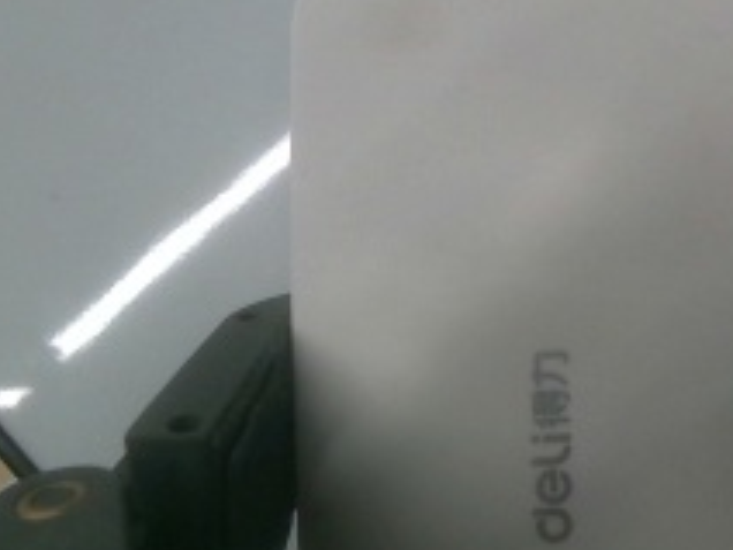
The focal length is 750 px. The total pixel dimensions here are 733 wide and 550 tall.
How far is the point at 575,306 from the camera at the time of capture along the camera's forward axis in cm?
9.0

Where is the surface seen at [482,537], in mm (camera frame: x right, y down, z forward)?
(14, 31, 87)

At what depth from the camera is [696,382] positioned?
0.087 meters

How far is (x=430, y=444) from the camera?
0.089 m

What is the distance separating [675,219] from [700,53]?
0.022 m

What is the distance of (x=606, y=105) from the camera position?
0.093 metres

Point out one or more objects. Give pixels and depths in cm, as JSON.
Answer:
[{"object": "white board eraser", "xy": [537, 333], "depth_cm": 9.0}]

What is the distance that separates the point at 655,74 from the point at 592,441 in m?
0.047

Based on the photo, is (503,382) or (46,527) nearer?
(46,527)

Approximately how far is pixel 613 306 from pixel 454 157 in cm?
2.7

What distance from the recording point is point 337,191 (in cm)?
9.5

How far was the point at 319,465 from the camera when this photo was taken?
3.58 inches

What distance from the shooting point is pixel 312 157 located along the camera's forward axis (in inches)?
3.77

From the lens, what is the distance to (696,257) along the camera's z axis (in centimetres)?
8.9

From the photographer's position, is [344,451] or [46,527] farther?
[344,451]

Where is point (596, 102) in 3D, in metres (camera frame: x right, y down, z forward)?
(0.029, -0.022, 0.093)
